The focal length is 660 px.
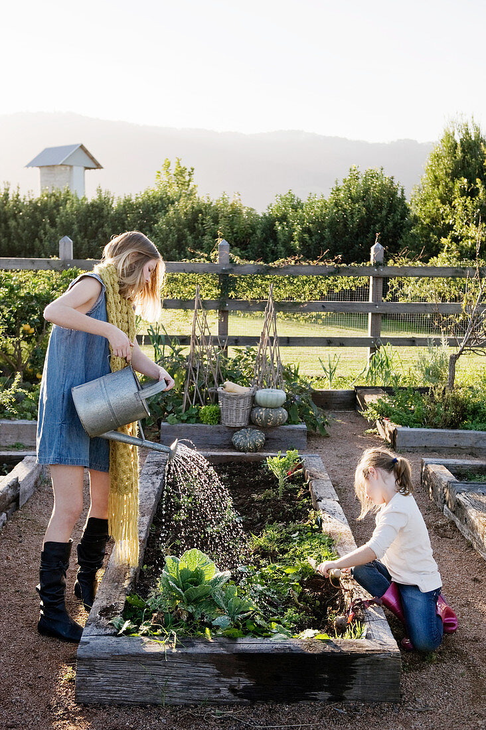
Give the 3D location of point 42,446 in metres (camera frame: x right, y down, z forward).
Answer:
(-0.76, 0.31, 2.49)

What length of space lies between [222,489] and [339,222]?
42.4ft

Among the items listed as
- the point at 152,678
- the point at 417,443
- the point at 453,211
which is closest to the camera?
the point at 152,678

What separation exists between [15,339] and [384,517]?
4243mm

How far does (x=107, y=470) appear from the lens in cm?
272

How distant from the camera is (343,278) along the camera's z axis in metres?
8.00

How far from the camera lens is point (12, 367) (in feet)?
20.6

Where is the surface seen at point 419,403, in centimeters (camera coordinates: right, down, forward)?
(157, 35, 588)

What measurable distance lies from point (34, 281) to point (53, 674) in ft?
15.4

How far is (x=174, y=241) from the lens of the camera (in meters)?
15.8

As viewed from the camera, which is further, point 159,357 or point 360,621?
point 159,357

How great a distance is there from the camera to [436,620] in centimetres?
254

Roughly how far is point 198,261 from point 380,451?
5840 millimetres

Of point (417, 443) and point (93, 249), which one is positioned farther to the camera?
point (93, 249)

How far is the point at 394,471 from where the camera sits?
261cm

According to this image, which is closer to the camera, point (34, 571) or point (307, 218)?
point (34, 571)

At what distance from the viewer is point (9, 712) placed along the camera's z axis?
82.7 inches

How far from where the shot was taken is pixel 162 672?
212cm

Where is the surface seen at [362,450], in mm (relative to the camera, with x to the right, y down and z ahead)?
(992, 706, 5469)

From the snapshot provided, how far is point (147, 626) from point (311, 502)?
161 centimetres

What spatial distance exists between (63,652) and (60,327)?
122cm

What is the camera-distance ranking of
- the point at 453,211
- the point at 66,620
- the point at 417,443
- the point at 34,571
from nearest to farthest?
the point at 66,620 → the point at 34,571 → the point at 417,443 → the point at 453,211

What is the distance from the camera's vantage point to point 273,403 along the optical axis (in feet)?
17.6
